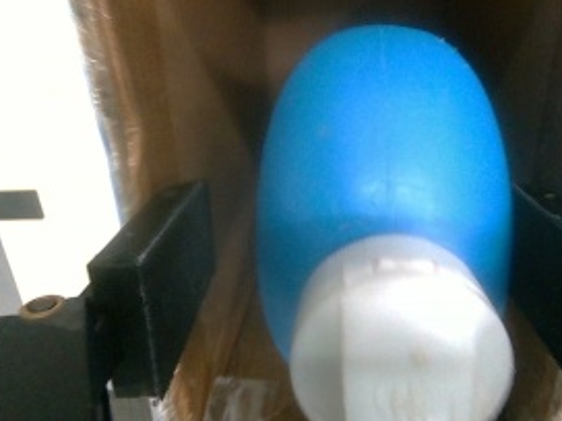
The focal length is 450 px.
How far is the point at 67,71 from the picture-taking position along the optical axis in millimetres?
277

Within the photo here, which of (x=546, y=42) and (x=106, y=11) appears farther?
(x=546, y=42)

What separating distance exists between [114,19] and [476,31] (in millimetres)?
134

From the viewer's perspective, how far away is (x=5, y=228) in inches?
13.23

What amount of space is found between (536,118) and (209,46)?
97 millimetres

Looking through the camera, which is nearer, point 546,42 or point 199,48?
point 546,42

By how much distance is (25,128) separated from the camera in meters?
0.300

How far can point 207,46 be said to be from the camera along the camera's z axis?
0.458ft

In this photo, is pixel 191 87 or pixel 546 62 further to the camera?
pixel 191 87

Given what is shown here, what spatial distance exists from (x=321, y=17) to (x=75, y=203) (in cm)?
20.9

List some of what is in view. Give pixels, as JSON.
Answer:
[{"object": "white cap", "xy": [403, 339]}]

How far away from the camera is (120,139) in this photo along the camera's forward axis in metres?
0.092

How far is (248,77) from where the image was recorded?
193 millimetres

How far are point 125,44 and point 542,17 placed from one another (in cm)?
9.9

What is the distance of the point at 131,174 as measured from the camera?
8.1 cm

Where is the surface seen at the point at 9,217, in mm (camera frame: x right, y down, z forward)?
(-192, 5, 331)

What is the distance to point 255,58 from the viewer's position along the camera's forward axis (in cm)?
20.5

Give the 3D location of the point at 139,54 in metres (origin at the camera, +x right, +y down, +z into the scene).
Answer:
(-0.030, -0.033, 0.095)
